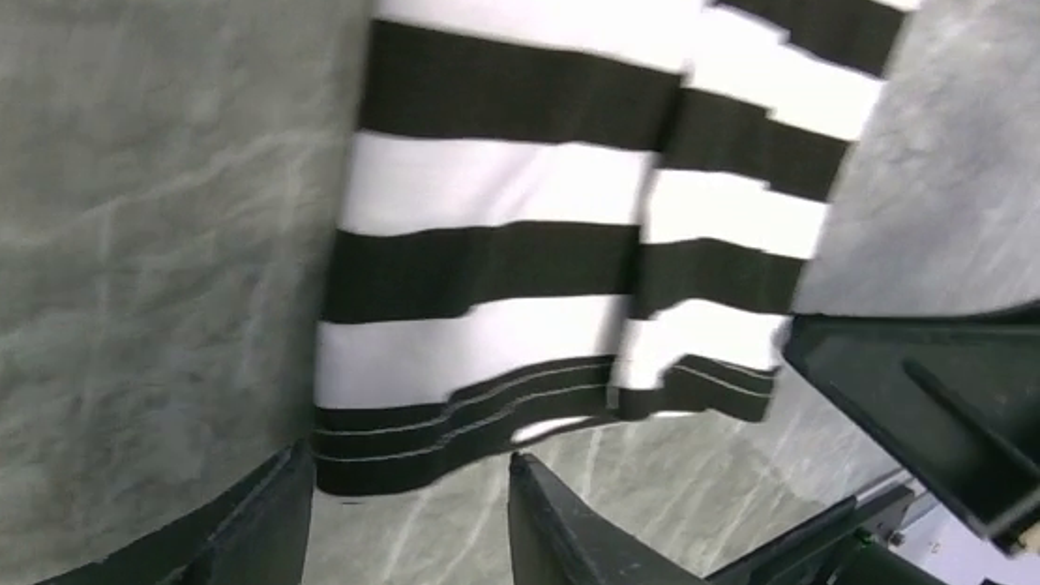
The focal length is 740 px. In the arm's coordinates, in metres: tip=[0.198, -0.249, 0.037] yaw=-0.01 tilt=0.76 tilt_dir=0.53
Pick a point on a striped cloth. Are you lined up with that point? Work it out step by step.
Striped cloth: at (613, 111)
Where the gripper would land if it went straight down: (371, 435)
Error right in the image: about 0.069 m
Error up in the image: about 0.060 m
Image right, in the arm's axes = (cos(yaw), sin(yaw)) = (cos(-0.01), sin(-0.01)) = (1.000, -0.010)
Image up, in the arm's axes = (-sin(yaw), cos(yaw)) = (0.010, 1.000)
Move = error right * image right + error up * image up = 0.069 * (1.000, -0.010) + 0.060 * (0.010, 1.000) = (0.070, 0.059) m
New position = tip + move = (0.198, -0.249) + (0.070, 0.059) = (0.268, -0.190) m
Distance to move = sqrt(0.070^2 + 0.059^2) = 0.092 m
Lined up (within 0.02 m)? 0.092 >= 0.02, so no
